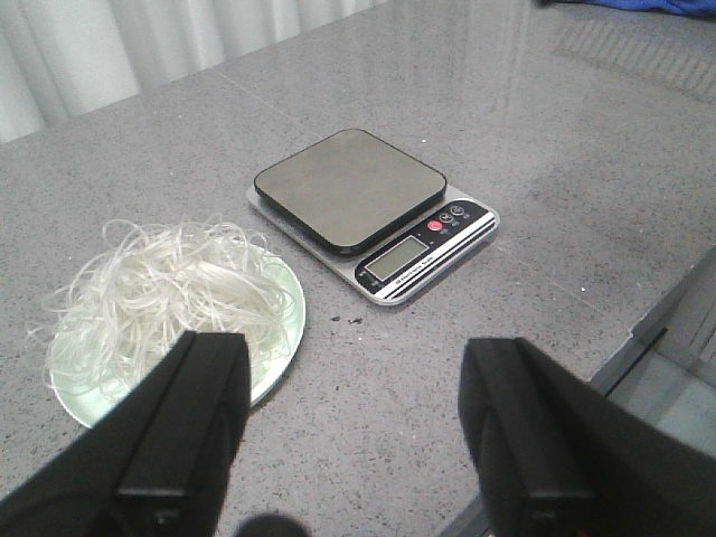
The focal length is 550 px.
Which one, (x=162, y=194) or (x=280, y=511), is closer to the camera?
(x=280, y=511)

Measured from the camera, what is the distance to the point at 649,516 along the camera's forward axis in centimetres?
6.6

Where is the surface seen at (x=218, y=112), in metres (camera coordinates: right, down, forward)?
(-0.174, -0.163, 0.683)

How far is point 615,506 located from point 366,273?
36.1 centimetres

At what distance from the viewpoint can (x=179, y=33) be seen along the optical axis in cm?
74.6

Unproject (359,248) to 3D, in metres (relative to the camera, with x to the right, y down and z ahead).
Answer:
(0.000, 0.004, 0.444)

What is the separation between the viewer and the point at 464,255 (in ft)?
1.549

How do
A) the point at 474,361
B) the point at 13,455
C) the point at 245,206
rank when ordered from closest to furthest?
the point at 474,361, the point at 13,455, the point at 245,206

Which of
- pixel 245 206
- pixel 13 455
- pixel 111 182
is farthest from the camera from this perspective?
pixel 111 182

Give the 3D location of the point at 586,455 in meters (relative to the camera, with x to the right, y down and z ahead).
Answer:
(0.033, 0.030, 0.079)

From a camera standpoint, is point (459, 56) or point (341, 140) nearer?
point (341, 140)

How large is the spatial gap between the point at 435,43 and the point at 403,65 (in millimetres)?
83

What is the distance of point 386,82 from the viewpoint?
716 millimetres

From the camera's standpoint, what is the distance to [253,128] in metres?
0.649

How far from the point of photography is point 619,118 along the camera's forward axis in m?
0.622

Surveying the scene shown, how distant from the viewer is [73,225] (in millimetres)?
534

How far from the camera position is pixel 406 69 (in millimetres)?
740

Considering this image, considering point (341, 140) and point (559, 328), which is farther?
point (341, 140)

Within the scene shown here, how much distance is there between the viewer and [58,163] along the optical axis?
615mm

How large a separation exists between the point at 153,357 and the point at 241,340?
280mm

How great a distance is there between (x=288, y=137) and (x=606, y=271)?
14.45 inches

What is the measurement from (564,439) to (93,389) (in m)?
0.366

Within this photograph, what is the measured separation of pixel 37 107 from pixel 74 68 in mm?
65
